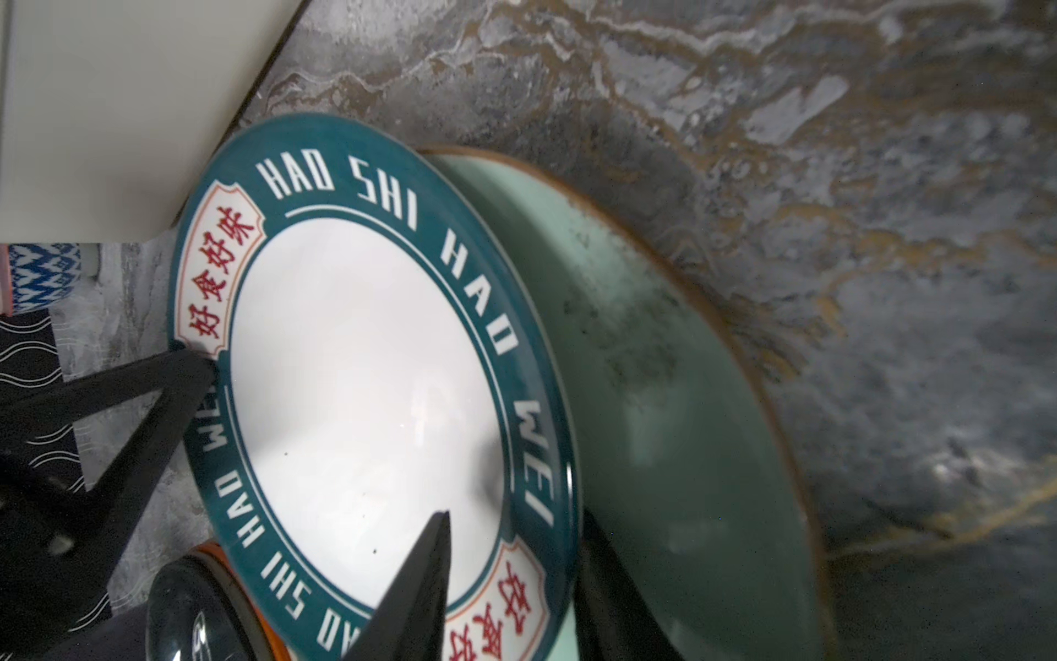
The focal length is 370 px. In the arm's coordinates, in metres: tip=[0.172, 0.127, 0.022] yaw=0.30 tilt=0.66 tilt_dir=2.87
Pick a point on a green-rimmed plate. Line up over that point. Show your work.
Green-rimmed plate: pixel (383, 409)
Where the gripper would land: (510, 527)
Offset right in the picture ≈ -0.052 m
Offset up in the picture ≈ 0.019 m
Picture right, in the arm's axes = (cos(yaw), sin(yaw)) = (cos(0.30), sin(0.30)) = (0.955, 0.296)
Picture up, in the arm's axes = (-sin(yaw), cos(yaw)) = (-0.296, 0.955)
Move = offset right × picture right + offset up × picture up = -0.052 × (0.955, 0.296) + 0.019 × (-0.296, 0.955) = (-0.055, 0.003) m
Target = tip + move = (0.172, 0.127) + (-0.055, 0.003) = (0.117, 0.130) m
Distance to move = √((-0.055)² + 0.003²) = 0.055 m
Already lined up (within 0.02 m)? 0.055 ≥ 0.02, so no
